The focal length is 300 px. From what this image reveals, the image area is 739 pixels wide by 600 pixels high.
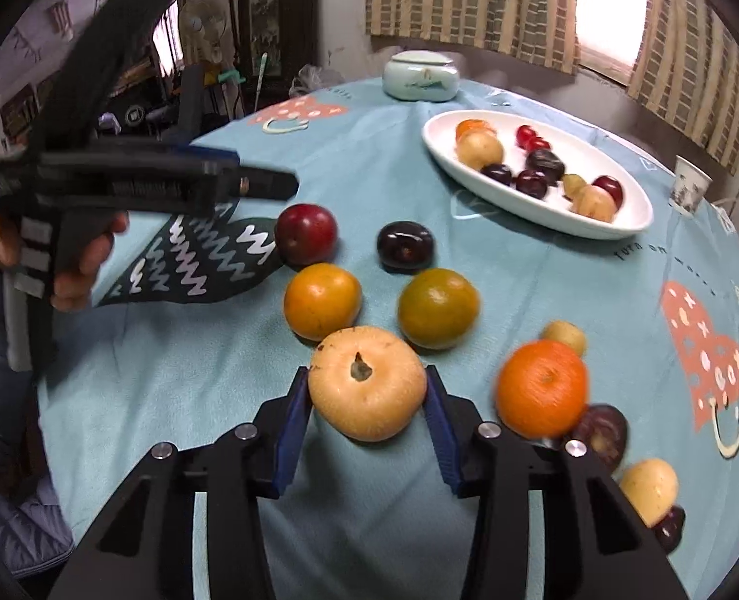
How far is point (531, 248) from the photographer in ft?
0.621

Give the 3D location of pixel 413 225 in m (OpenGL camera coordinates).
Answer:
(0.026, 0.045, -0.174)

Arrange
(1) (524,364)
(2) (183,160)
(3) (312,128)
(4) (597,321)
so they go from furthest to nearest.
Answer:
(3) (312,128)
(4) (597,321)
(1) (524,364)
(2) (183,160)

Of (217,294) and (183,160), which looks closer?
(183,160)

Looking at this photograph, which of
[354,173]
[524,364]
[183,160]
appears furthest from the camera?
[354,173]

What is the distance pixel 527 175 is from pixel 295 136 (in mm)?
265

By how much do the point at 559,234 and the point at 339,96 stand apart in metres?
0.422

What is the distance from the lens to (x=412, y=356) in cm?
11.0

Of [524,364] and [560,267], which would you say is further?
[560,267]

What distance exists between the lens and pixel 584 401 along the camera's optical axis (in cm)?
9.7

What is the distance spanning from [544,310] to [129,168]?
0.213m

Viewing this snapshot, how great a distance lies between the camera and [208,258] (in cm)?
19.0

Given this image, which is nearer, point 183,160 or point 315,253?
point 183,160

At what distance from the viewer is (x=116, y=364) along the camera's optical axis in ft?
0.439

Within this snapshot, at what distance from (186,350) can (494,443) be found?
0.509 ft

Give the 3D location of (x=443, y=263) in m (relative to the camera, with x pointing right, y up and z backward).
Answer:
(0.046, 0.023, -0.182)

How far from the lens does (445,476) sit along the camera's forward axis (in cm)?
7.3

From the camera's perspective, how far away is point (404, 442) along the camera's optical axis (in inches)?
4.68

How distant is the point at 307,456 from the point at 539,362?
4.18 inches

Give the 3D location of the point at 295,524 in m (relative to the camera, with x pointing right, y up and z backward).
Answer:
(-0.030, -0.092, -0.095)

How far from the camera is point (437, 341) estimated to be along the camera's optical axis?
0.132 m

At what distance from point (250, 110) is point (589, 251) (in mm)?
1939

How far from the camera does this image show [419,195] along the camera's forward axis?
22.9 centimetres
